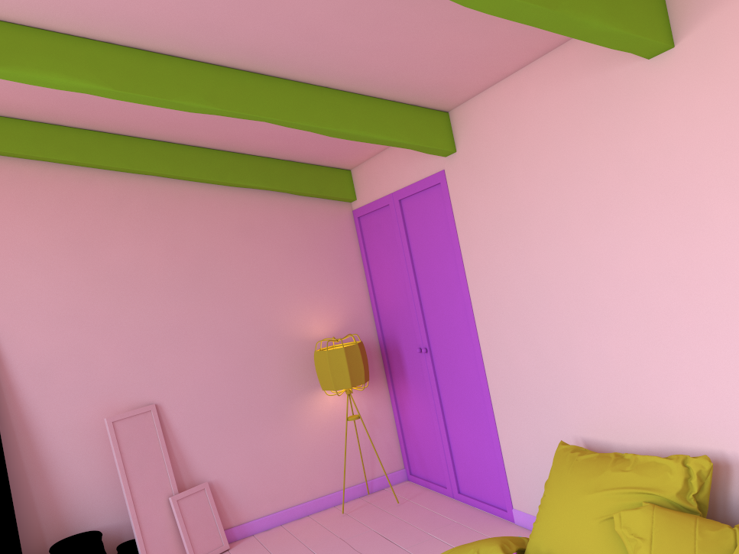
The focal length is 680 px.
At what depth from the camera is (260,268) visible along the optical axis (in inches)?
234

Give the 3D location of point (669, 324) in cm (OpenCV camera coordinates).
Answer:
(146, 23, 330)

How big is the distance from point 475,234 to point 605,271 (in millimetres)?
1177

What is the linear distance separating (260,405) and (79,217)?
2135mm

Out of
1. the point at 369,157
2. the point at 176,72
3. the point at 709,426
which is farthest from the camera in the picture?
the point at 369,157

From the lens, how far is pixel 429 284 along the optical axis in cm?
535

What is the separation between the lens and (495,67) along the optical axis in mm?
3914

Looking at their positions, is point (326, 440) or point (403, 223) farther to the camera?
point (326, 440)

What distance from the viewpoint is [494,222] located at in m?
4.41

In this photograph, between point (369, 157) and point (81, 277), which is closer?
point (81, 277)

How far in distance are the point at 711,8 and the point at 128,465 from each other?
4.77 m

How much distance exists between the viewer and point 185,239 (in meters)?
5.69

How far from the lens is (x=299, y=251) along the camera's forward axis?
6.10 metres

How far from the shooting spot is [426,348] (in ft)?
18.1

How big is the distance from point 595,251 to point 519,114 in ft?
3.13

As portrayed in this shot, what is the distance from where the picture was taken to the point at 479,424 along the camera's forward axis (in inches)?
199

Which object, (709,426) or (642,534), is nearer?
(642,534)

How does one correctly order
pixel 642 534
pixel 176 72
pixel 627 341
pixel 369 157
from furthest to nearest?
1. pixel 369 157
2. pixel 176 72
3. pixel 627 341
4. pixel 642 534

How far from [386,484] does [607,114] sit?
4061 millimetres

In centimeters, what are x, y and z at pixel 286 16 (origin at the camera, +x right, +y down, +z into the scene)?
(-42, -131, 340)

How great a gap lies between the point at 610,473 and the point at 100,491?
3.87m

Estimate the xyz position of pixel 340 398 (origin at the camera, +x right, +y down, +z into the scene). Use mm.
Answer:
(-263, 1102, 6138)

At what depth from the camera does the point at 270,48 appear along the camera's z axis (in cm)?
377
